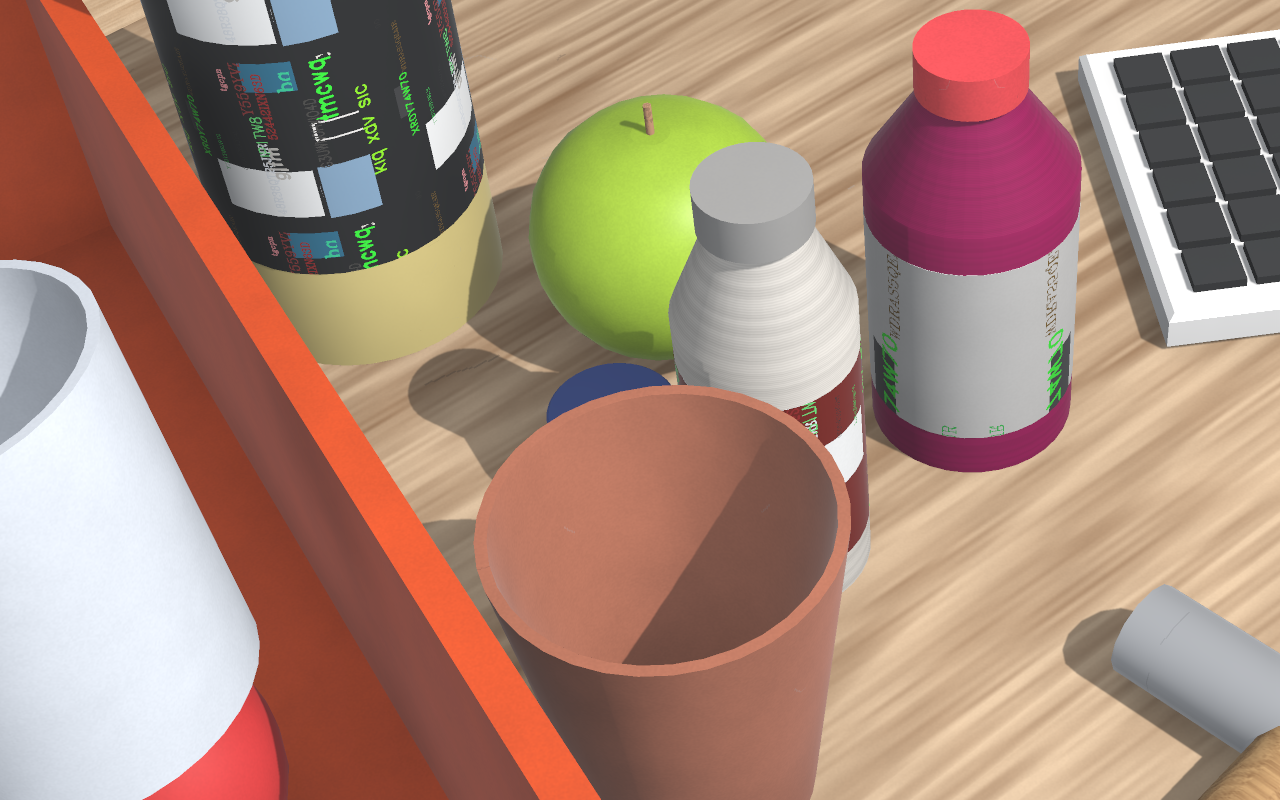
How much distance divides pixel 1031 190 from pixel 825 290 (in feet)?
0.228

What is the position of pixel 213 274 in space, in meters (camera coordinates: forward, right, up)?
(0.560, -0.108, 0.032)

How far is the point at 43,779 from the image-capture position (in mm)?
497

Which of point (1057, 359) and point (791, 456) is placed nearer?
point (791, 456)

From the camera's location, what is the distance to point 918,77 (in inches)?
22.46

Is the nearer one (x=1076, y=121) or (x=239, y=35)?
(x=239, y=35)

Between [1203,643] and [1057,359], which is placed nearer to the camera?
[1203,643]

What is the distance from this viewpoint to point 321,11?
0.608m

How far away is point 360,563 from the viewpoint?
0.539 m

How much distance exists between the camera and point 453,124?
0.668m

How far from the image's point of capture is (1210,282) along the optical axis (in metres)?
0.665

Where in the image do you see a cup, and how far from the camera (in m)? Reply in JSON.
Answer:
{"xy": [669, 580], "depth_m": 0.579}

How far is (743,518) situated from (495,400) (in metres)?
0.149

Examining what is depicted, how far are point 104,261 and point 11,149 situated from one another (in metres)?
0.049

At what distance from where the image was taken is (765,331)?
54.5 centimetres

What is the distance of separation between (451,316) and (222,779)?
0.692ft

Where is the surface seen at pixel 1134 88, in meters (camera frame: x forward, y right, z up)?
(0.731, 0.163, 0.103)

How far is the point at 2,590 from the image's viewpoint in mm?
464
